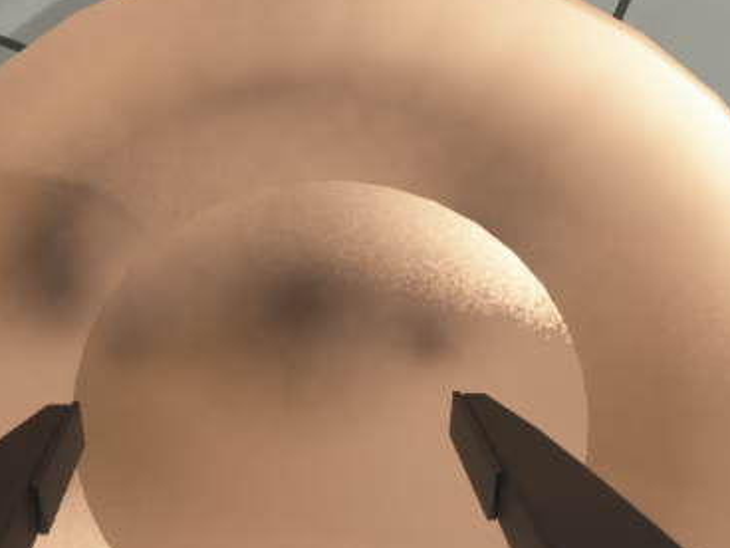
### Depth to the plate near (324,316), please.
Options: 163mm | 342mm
163mm

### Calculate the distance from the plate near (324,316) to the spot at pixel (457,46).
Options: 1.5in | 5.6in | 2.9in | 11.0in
2.9in

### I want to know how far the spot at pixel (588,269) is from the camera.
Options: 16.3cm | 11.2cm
16.3cm

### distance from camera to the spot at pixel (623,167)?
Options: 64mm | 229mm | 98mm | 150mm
150mm

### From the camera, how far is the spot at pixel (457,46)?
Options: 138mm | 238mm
138mm

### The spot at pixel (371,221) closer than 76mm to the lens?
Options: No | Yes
No

